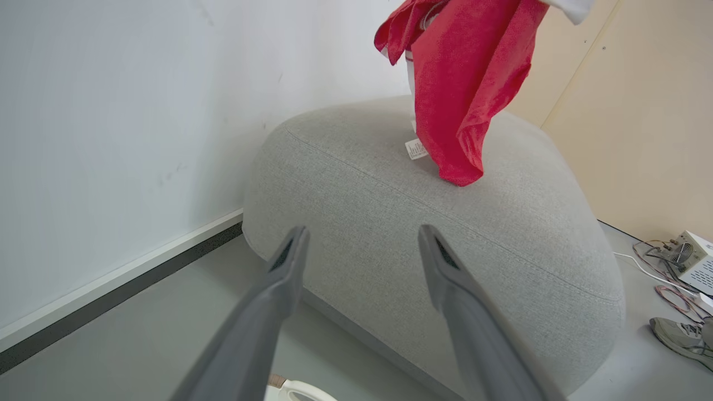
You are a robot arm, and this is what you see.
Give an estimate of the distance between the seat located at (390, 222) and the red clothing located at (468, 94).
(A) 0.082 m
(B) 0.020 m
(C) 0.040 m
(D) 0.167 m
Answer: (D)
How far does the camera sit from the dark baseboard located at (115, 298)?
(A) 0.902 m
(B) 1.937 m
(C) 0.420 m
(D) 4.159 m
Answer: (C)
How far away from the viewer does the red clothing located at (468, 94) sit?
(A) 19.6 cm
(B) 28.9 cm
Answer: (B)
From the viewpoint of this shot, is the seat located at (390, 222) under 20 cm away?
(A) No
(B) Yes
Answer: (A)
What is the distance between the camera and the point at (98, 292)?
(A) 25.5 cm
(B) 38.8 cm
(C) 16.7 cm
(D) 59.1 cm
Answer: (B)
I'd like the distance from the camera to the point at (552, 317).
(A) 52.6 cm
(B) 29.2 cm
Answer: (B)
